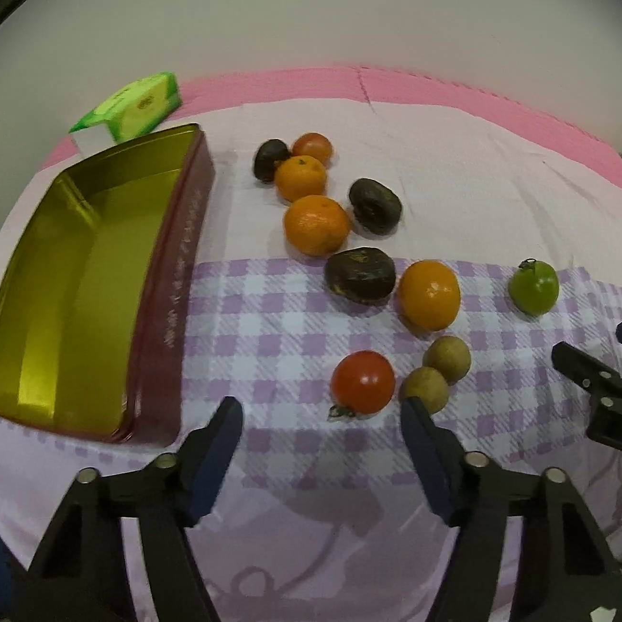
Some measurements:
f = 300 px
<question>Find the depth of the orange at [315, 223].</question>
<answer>Roughly 166 millimetres from the viewpoint.</answer>
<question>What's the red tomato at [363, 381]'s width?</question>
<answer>That'd be about 31 millimetres.</answer>
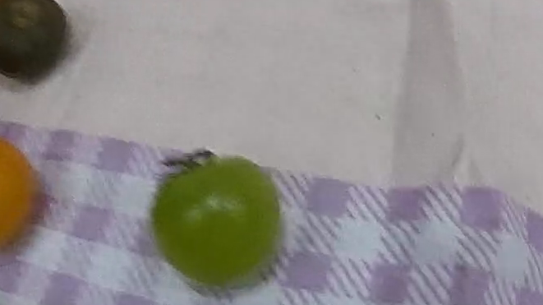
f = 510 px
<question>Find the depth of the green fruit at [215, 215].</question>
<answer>Roughly 129 millimetres from the viewpoint.</answer>
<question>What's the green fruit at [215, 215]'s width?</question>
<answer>That'd be about 35 millimetres.</answer>
